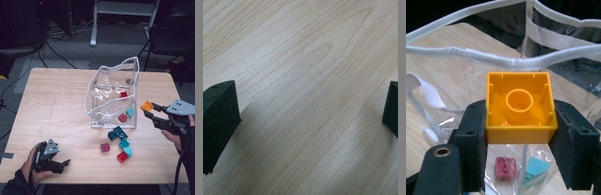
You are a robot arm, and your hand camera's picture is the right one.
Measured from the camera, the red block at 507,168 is 30.1cm away.
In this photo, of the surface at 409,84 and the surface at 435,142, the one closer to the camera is the surface at 409,84.
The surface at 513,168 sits 30.4cm from the camera.
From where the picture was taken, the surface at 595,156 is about 6.9cm away.
